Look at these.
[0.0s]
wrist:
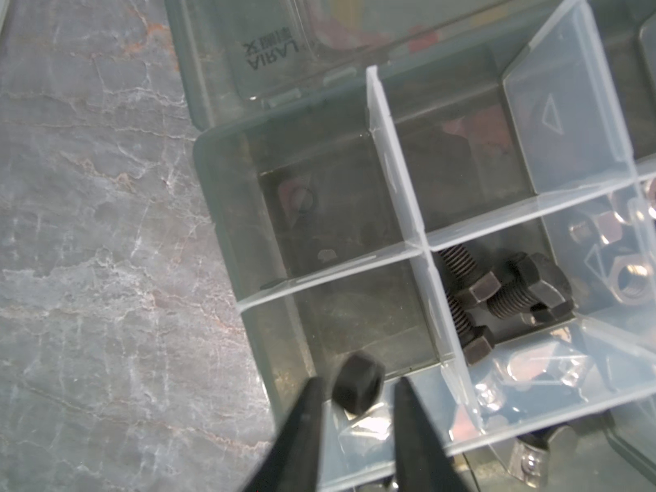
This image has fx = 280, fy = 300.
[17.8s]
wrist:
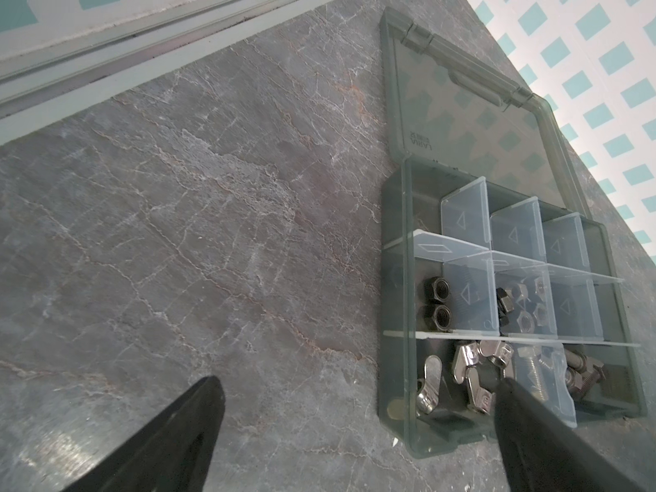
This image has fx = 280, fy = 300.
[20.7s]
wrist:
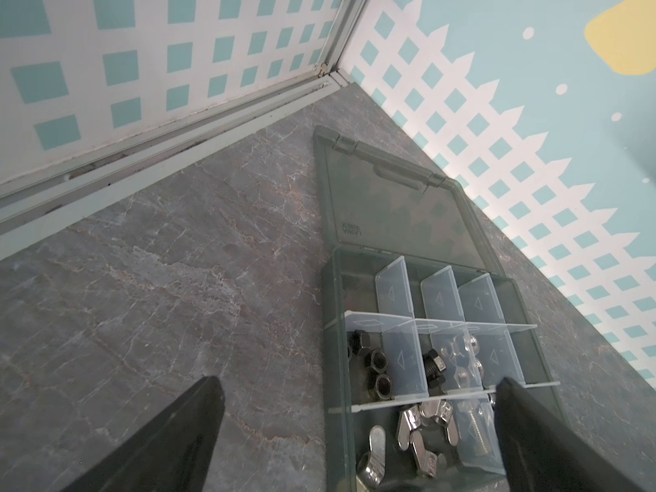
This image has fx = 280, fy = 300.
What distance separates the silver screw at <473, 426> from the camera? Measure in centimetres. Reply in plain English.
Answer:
The z-distance from the camera to the silver screw at <473, 426> is 26.4 cm.
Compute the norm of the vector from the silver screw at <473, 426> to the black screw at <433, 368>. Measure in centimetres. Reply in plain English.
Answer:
Measured in 3D, the distance from the silver screw at <473, 426> to the black screw at <433, 368> is 6.1 cm.
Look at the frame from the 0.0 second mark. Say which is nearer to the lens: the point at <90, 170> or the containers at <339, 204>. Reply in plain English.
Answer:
Of the point at <90, 170> and the containers at <339, 204>, the camera is closer to the containers at <339, 204>.
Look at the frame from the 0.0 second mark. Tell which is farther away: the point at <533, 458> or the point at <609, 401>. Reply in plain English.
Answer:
Comparing the point at <609, 401> and the point at <533, 458>, the more distant object is the point at <533, 458>.
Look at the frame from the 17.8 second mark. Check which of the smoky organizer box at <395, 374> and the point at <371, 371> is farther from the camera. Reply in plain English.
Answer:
Of the smoky organizer box at <395, 374> and the point at <371, 371>, the one sitting further away is the point at <371, 371>.
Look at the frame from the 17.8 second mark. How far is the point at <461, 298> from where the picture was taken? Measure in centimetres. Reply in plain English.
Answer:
From the lens, the point at <461, 298> is about 23.3 cm away.
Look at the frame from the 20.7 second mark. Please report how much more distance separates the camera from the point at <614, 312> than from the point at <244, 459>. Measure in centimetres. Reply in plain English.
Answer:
Taking the point at <244, 459> as the reference, the point at <614, 312> is farther away by 32.2 cm.
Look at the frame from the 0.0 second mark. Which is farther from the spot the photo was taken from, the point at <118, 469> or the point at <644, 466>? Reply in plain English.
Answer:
Of the pair the point at <118, 469> and the point at <644, 466>, the one farther out is the point at <118, 469>.
